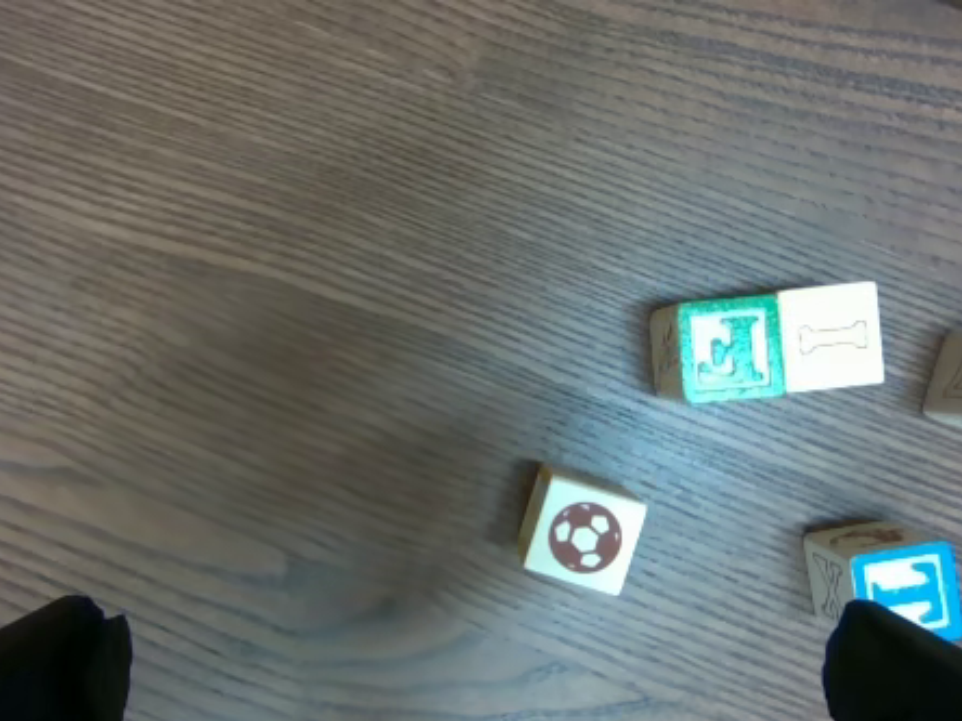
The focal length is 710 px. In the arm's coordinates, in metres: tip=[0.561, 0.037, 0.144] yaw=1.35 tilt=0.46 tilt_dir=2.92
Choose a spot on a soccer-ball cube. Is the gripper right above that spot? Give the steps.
Soccer-ball cube: at (579, 533)
Spot straight below the gripper: (446, 490)
Offset right in the picture ≈ 0.041 m
Offset up in the picture ≈ -0.007 m
Picture right, in the arm's axes = (cos(yaw), sin(yaw)) = (cos(1.35), sin(1.35)) = (0.219, 0.976)
Picture up, in the arm's axes = (-sin(yaw), cos(yaw)) = (-0.976, 0.219)
Move = offset right × picture right + offset up × picture up = 0.041 × (0.219, 0.976) + (-0.007) × (-0.976, 0.219) = (0.016, 0.038) m
Goal = tip + move = (0.561, 0.037) + (0.016, 0.038) = (0.577, 0.075) m
Distance to move = √(0.016² + 0.038²) = 0.041 m
Lined up (within 0.02 m)? 0.041 ≥ 0.02, so no
